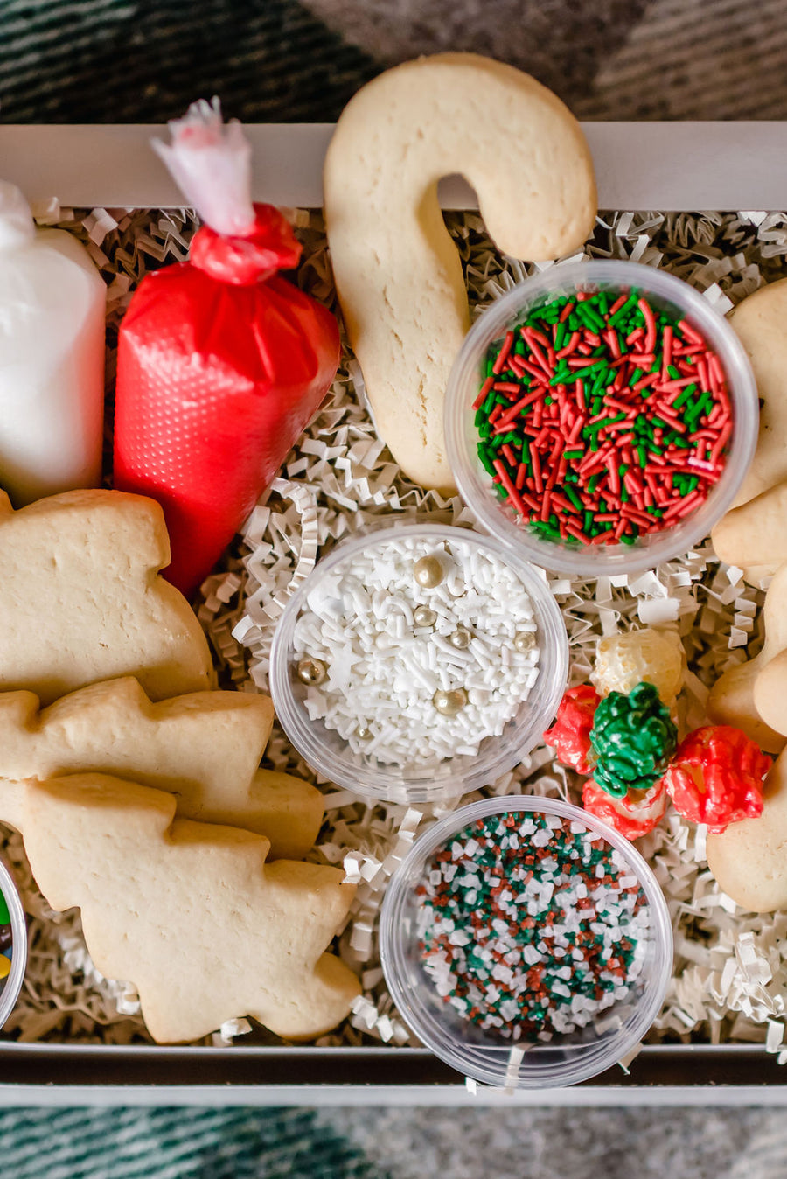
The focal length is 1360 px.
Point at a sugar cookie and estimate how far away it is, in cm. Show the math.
Position in the image: (413, 226)
Edge pixels: (380, 436), (487, 60)
Size in the image = √((487 - 380)² + (436 - 60)²) = 391 px
Real size ≈ 8.5 cm
Depth = focal length · real size / size in the image = 1360 · 8.5 / 391 = 29.6 cm
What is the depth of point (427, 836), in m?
0.331
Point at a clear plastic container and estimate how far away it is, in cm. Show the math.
Position in the image: (469, 436)
Edge pixels: (528, 560), (665, 273)
Size in the image = √((665 - 528)² + (560 - 273)²) = 318 px
Real size ≈ 7.3 cm
Depth = focal length · real size / size in the image = 1360 · 7.3 / 318 = 31.2 cm
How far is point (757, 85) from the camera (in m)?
0.348
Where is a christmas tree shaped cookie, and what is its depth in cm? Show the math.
Position in the image: (191, 909)
Edge pixels: (26, 805), (349, 1008)
Size in the image = √((349 - 26)² + (1008 - 805)²) = 381 px
Real size ≈ 8.9 cm
Depth = focal length · real size / size in the image = 1360 · 8.9 / 381 = 31.8 cm
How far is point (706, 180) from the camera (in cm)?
30.7
